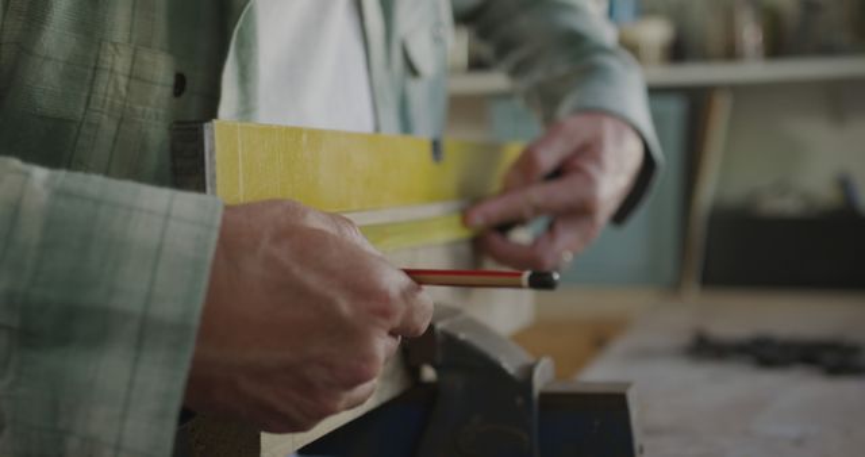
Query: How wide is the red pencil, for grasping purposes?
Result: 0.009 metres
